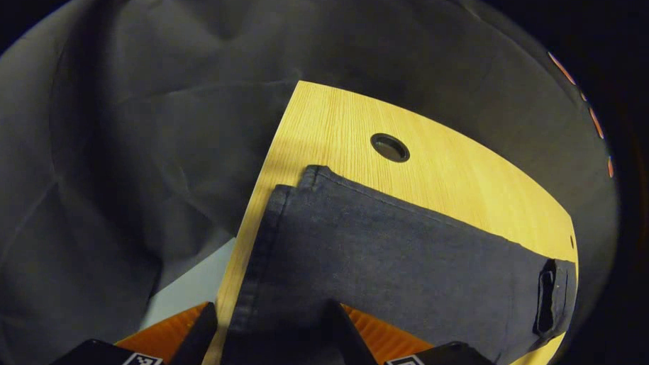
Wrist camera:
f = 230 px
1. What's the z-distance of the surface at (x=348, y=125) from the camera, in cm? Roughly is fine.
Close to 34 cm.
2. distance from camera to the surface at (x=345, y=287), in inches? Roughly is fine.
About 6 in from the camera.
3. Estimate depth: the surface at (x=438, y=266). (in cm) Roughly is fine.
Its depth is about 20 cm.
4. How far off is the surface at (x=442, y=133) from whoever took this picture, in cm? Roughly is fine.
Roughly 42 cm from the viewpoint.
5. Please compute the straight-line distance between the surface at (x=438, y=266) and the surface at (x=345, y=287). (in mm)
About 109 mm.
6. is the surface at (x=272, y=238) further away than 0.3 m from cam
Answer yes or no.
No.
